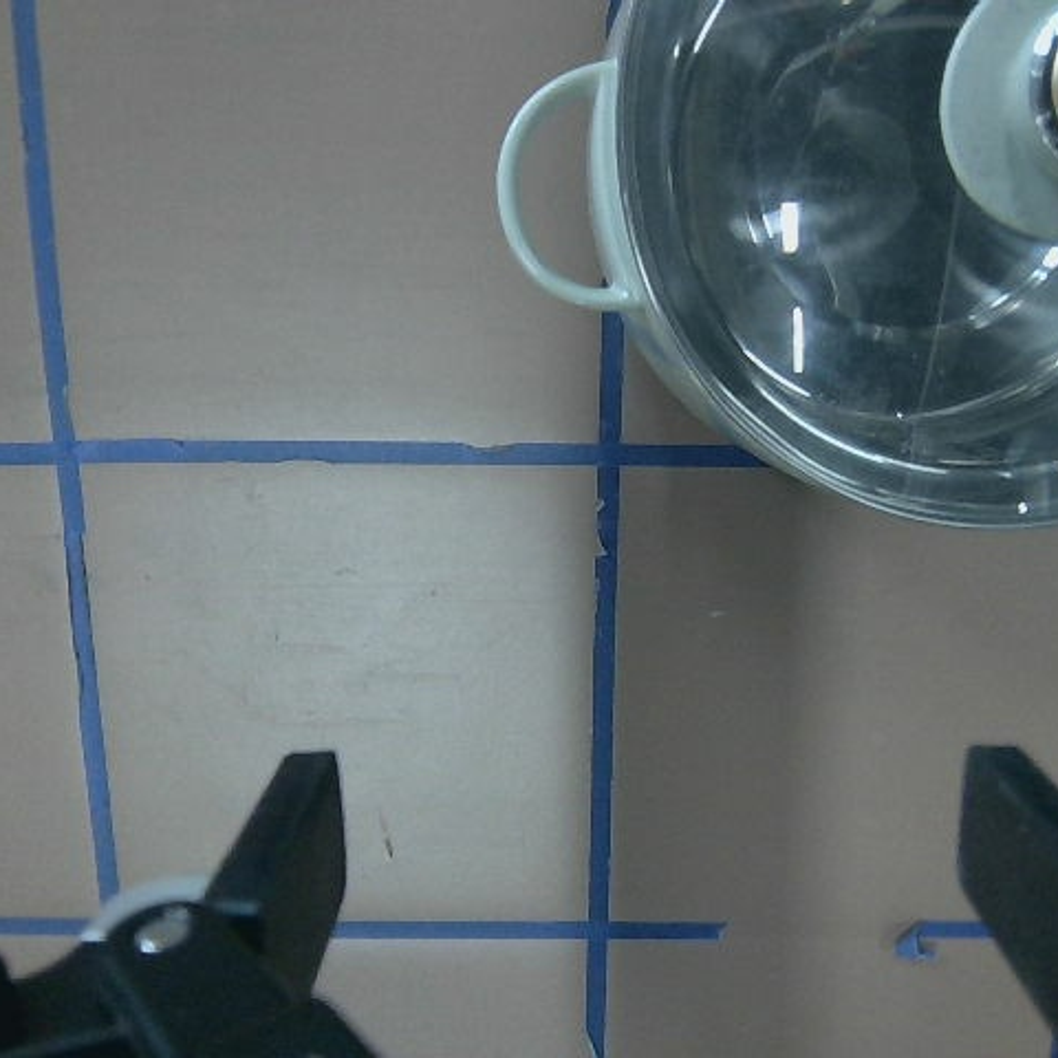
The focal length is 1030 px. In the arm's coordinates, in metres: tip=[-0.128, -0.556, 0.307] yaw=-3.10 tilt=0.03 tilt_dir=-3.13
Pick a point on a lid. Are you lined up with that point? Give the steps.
Lid: at (946, 241)
Where the gripper would land: (598, 472)
Gap right in the image ≈ 0.130 m
Gap up in the image ≈ 0.094 m
Image right, in the arm's axes = (cos(yaw), sin(yaw)) = (cos(-3.10), sin(-3.10)) = (-0.999, -0.042)
Image up, in the arm's axes = (-sin(yaw), cos(yaw)) = (0.042, -0.999)
Move = gap right × image right + gap up × image up = 0.130 × (-0.999, -0.042) + 0.094 × (0.042, -0.999) = (-0.126, -0.099) m
New position = tip + move = (-0.128, -0.556) + (-0.126, -0.099) = (-0.254, -0.655) m
Distance to move = √((-0.126)² + (-0.099)²) = 0.160 m
Lined up (within 0.02 m)? 0.160 ≥ 0.02, so no
